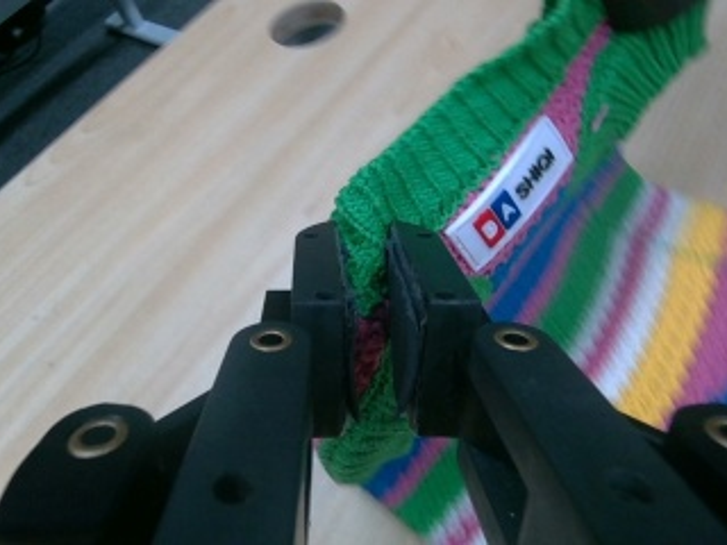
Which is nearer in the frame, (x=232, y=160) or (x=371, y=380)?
(x=371, y=380)

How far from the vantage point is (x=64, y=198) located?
270mm

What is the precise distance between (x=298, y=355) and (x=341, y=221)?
4.2 centimetres

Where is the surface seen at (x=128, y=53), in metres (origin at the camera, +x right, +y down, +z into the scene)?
(-0.693, -0.646, 1.397)

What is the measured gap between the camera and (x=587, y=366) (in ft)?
0.591

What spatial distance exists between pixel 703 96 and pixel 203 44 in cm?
28.9

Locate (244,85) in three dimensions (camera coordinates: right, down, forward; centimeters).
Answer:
(-7.3, -11.5, 29.7)

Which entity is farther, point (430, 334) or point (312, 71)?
point (312, 71)

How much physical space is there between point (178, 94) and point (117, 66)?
1318 mm

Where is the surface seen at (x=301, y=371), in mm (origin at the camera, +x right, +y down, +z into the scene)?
(-9, 14, 67)

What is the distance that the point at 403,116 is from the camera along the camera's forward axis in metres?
0.265

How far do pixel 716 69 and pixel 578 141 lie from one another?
170mm

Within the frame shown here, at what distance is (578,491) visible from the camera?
0.050m

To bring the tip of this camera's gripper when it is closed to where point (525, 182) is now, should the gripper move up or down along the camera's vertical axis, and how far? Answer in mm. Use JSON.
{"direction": "up", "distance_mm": 23}

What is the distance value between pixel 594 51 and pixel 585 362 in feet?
0.343

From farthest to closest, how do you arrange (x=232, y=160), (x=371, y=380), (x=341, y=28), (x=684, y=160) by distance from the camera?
(x=341, y=28), (x=232, y=160), (x=684, y=160), (x=371, y=380)

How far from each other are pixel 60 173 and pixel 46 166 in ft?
0.044

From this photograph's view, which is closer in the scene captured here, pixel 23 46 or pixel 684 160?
pixel 684 160

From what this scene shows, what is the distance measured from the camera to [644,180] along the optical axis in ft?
0.718

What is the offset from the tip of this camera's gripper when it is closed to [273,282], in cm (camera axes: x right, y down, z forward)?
(-4.3, 0.3, 11.1)

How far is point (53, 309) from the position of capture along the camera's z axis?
232 millimetres

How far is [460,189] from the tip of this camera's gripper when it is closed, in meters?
0.028

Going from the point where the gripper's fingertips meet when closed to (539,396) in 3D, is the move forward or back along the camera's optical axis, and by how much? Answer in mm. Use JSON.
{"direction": "back", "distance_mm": 49}

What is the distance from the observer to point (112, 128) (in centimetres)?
29.5

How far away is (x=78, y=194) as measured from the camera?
0.270 m

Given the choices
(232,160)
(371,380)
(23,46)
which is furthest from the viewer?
(23,46)

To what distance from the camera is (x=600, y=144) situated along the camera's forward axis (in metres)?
0.141
